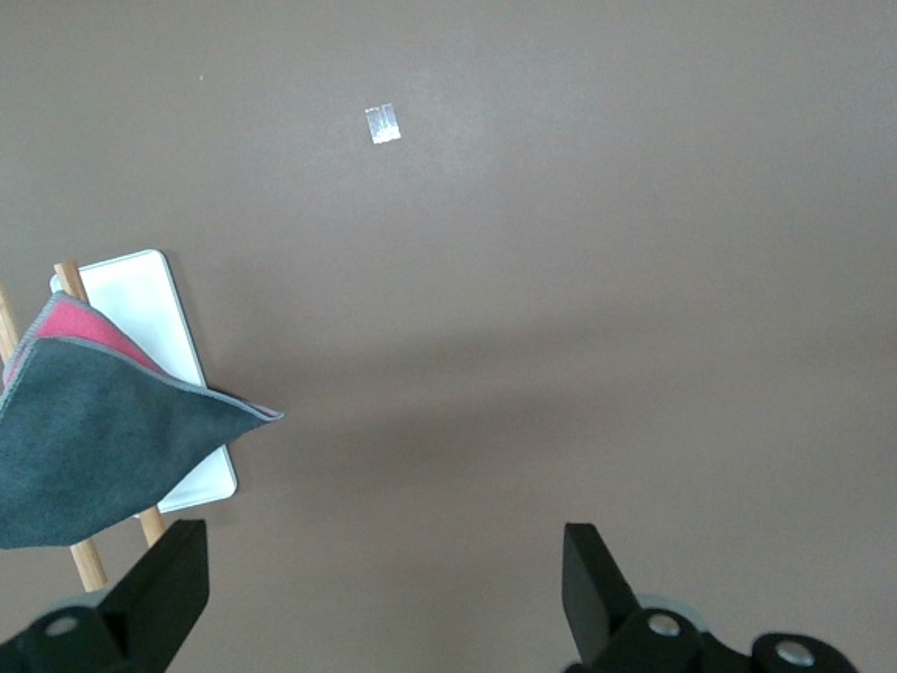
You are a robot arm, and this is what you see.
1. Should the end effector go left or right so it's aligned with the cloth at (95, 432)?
Pretty sure it's left.
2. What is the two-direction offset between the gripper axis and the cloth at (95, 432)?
The gripper should go 23.4 cm to the left and 5.5 cm down.
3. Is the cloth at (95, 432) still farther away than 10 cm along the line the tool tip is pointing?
Yes.
